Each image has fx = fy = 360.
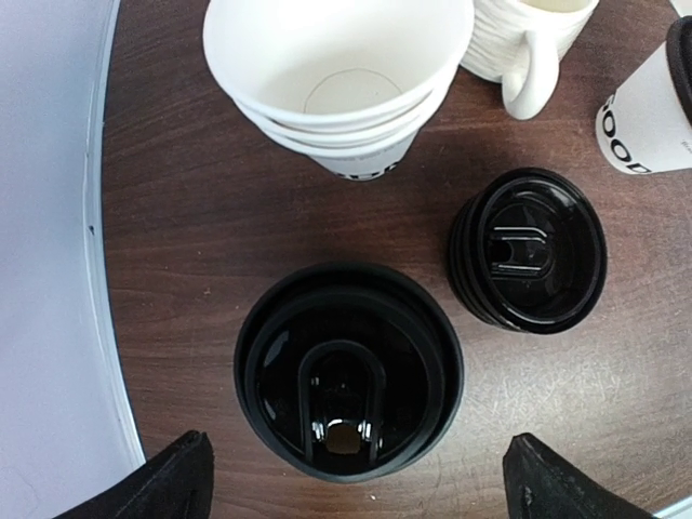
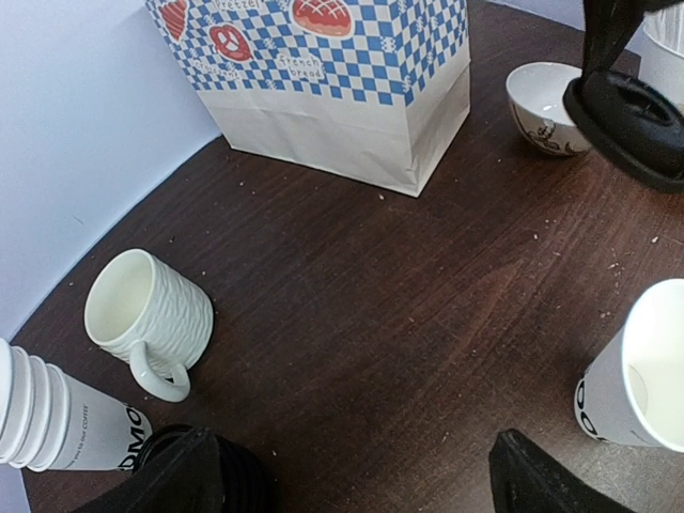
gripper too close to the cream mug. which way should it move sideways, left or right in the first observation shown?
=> left
